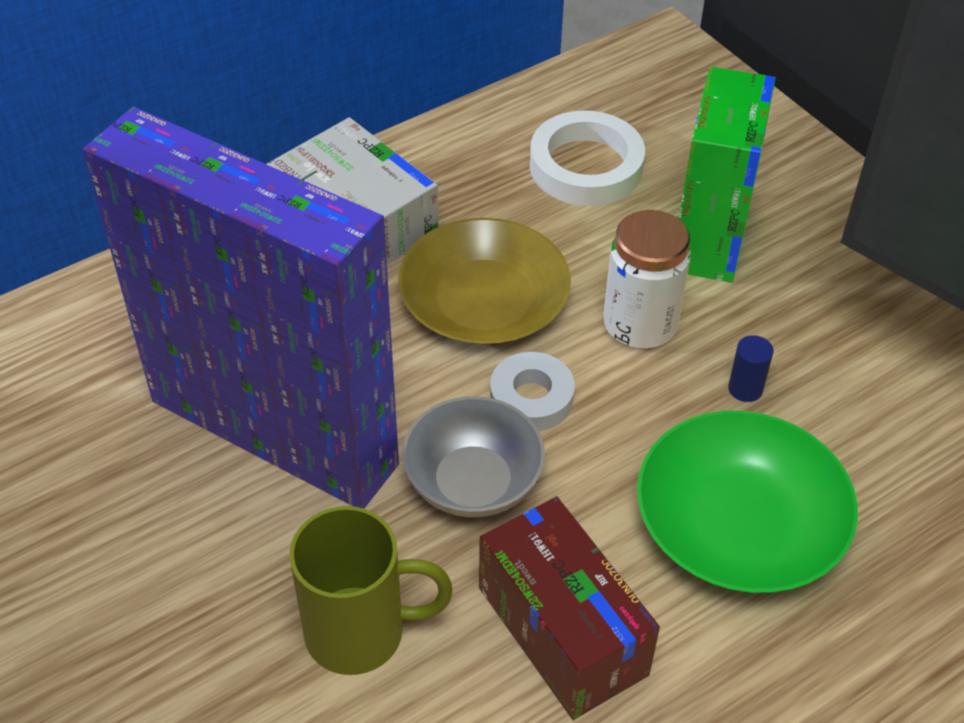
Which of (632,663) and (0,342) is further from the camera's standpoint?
(0,342)

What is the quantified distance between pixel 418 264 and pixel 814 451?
38.1 cm

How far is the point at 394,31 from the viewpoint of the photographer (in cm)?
157.7

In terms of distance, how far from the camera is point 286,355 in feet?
3.219

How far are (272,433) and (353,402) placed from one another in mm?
120

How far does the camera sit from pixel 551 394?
1.136m

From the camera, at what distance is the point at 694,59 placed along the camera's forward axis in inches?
57.08

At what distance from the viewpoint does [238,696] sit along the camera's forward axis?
0.982 m

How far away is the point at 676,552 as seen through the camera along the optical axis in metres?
1.041

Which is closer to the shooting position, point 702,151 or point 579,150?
point 702,151

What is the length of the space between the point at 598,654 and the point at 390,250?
461 mm

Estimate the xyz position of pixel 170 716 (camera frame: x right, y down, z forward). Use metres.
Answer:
(-0.217, 0.248, 0.972)

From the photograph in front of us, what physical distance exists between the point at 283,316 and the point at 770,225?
1.768ft

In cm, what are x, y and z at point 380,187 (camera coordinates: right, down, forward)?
(-9.0, -15.4, 123.1)

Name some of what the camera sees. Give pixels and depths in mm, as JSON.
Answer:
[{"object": "bowl", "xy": [747, 501], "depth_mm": 1088}, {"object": "cylinder", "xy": [750, 368], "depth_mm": 1123}]

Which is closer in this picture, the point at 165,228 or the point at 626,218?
the point at 165,228

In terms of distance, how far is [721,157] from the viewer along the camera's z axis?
113.9cm

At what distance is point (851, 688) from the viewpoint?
0.990 meters
